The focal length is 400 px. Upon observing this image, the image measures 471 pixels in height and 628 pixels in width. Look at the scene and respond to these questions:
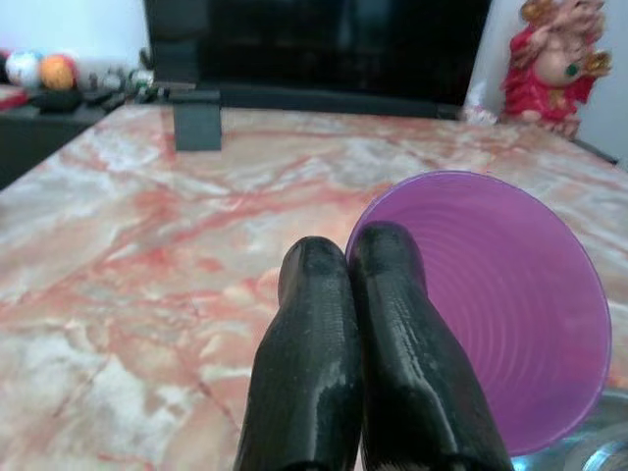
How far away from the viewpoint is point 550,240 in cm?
11.9

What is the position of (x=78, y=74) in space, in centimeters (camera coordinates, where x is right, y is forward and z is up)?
(-86.9, 144.2, 59.3)

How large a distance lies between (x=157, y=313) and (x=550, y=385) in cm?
26.7

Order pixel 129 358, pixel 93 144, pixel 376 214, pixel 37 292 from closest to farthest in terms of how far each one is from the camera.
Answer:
1. pixel 376 214
2. pixel 129 358
3. pixel 37 292
4. pixel 93 144

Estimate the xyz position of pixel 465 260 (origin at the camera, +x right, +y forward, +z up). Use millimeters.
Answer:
(53, 139, -9)

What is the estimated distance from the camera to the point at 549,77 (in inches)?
49.78

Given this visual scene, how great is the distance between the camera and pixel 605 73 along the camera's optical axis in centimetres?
125.1

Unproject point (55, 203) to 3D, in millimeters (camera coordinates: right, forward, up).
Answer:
(-284, 431, 35)

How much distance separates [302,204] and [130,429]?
0.295 metres

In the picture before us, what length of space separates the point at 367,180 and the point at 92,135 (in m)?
0.437

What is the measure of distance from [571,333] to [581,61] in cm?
148.3

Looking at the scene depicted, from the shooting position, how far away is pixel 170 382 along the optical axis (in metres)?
0.250

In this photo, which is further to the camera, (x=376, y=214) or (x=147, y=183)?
(x=147, y=183)

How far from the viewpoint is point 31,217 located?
0.405 m

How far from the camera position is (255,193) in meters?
0.481

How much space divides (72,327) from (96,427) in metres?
0.090

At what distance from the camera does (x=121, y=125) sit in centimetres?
67.2

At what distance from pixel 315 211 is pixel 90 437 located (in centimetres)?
29.8

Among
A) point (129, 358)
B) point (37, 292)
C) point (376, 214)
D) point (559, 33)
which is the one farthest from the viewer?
point (559, 33)

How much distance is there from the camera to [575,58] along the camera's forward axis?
48.67 inches

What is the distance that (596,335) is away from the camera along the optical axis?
4.16 inches

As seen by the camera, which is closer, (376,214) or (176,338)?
(376,214)
